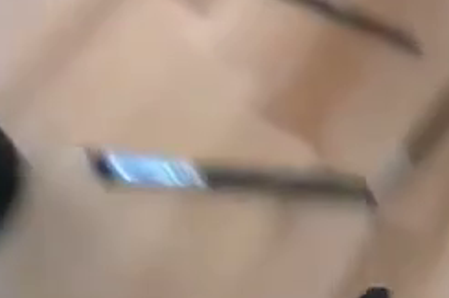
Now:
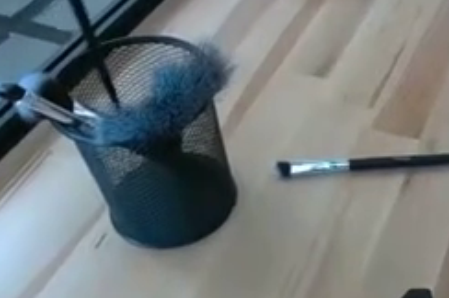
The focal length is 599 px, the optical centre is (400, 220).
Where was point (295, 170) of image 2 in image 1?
[123, 163]
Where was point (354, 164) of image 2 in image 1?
[210, 169]
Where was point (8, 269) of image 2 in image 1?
out of view
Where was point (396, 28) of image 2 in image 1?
out of view
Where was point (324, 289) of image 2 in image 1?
out of view
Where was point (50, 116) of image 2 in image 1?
out of view
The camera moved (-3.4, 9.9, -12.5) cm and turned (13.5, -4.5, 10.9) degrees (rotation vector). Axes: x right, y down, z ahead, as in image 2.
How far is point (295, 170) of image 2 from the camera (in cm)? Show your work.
Same point in image 1: (123, 163)
Lens distortion: small
With the camera's turn undone = (123, 163) rotated by (-13.5, 4.5, -10.9) degrees = (182, 352)
Disparity in y = 352 − 170 = 182 px
Pixels from centre = 352 − 220 = 132 px
Depth = (focal length × move down − pixels from centre × move ahead) / disparity = (599 × 9.9 − 132 × (-12.5)) / 182 = (5930.1 − (-1650)) / 182 = 7580.1 / 182 = 41.6 cm
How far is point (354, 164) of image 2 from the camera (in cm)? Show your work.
Same point in image 1: (210, 169)
Lens distortion: small
With the camera's turn undone = (210, 169) rotated by (-13.5, 4.5, -10.9) degrees = (265, 342)
Disparity in y = 342 − 164 = 178 px
Pixels from centre = 342 − 220 = 122 px
Depth = (focal length × move down − pixels from centre × move ahead) / disparity = (599 × 9.9 − 122 × (-12.5)) / 178 = (5930.1 − (-1525)) / 178 = 7455.1 / 178 = 41.9 cm
